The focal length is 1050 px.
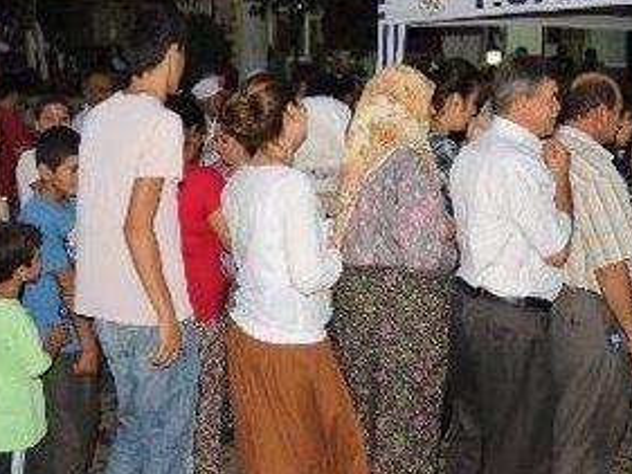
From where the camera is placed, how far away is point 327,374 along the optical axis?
12.1ft

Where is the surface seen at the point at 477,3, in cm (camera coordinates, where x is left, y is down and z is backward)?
(-88, -127, -561)

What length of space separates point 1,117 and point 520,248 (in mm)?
4532

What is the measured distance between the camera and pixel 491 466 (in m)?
3.85

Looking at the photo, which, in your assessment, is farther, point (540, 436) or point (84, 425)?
point (84, 425)

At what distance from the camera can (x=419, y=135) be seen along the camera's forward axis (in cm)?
392

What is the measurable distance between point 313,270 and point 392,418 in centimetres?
86

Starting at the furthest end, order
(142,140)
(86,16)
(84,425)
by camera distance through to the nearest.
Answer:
(86,16) > (84,425) > (142,140)

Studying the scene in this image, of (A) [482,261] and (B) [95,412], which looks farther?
(B) [95,412]

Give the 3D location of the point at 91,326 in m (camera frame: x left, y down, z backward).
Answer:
(0.91, 0.36, -4.36)

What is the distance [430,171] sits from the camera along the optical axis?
12.7 ft

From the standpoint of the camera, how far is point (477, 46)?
16488 millimetres

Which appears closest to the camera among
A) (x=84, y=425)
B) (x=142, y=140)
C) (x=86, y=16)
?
(x=142, y=140)

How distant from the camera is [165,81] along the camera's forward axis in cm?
370

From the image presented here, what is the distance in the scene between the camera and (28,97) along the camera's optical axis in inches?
295

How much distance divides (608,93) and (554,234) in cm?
71

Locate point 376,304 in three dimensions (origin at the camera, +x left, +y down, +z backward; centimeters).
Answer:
(-23, 25, -394)

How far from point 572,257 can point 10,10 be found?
1029cm

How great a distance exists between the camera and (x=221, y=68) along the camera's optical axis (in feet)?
36.2

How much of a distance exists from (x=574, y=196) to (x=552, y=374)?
683 mm

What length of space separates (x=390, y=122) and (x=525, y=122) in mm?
521

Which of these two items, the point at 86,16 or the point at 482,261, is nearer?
the point at 482,261

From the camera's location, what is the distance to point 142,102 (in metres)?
3.56
